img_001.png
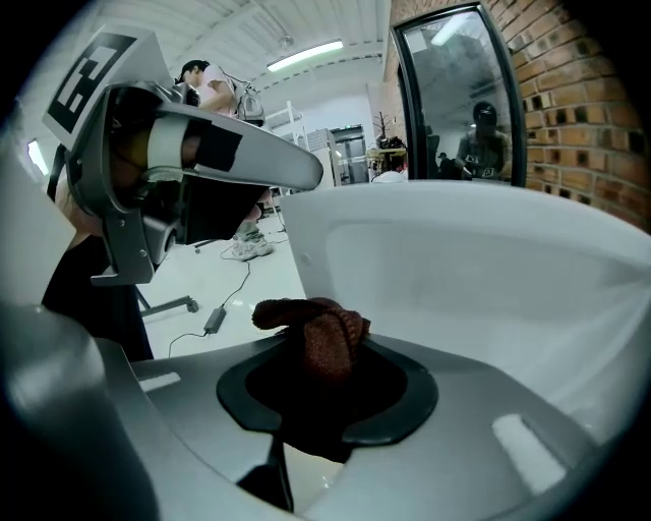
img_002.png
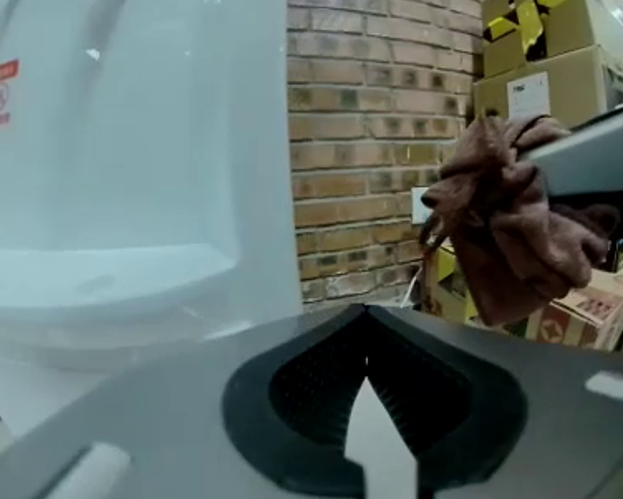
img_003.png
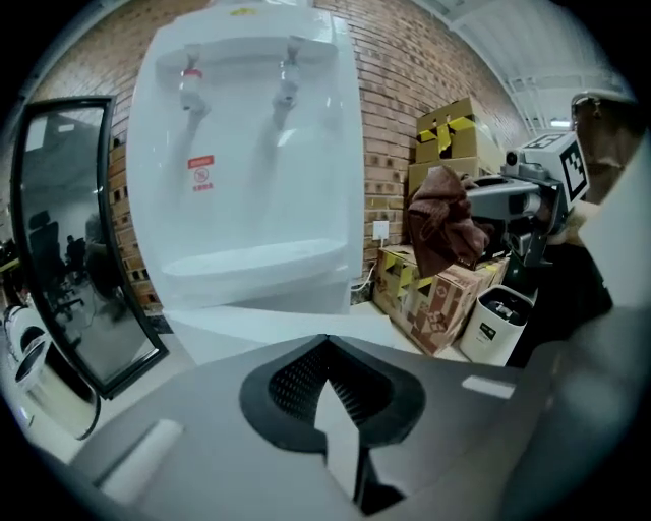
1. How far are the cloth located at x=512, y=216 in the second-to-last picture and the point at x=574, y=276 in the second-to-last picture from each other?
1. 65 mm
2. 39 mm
2. 39 mm
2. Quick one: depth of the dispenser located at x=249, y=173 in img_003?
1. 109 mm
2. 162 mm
2. 162 mm
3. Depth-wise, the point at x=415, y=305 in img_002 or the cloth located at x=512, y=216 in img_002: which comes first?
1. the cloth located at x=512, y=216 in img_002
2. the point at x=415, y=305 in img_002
1. the cloth located at x=512, y=216 in img_002
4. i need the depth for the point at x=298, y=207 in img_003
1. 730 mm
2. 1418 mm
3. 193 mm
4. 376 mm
3. 193 mm
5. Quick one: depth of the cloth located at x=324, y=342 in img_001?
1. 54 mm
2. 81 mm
2. 81 mm
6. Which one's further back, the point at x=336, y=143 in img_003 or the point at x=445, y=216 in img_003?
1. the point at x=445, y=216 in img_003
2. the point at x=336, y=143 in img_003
2. the point at x=336, y=143 in img_003
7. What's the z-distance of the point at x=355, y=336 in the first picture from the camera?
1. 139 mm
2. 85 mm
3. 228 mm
2. 85 mm
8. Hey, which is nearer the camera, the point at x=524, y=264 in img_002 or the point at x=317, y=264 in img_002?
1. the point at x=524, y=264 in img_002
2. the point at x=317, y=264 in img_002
1. the point at x=524, y=264 in img_002
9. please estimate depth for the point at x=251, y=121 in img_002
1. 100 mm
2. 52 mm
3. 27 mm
1. 100 mm
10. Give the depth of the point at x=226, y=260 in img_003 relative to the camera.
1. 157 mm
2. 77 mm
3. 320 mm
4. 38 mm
1. 157 mm
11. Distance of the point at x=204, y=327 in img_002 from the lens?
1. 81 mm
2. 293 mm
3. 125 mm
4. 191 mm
3. 125 mm
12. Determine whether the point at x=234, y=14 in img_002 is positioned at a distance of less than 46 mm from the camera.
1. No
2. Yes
1. No
